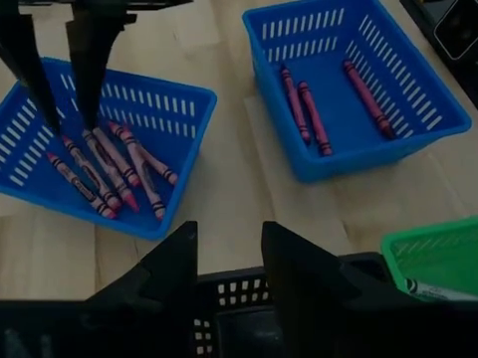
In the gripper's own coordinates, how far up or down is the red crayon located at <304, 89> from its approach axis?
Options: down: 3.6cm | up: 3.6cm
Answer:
up: 3.6cm
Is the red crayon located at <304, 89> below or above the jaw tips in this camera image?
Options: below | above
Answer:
above
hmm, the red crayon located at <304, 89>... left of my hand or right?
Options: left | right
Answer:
right
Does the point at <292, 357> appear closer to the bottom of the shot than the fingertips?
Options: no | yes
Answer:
yes
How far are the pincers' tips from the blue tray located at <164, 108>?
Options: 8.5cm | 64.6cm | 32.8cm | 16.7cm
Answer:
16.7cm
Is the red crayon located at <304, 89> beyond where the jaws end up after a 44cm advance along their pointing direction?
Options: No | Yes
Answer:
No
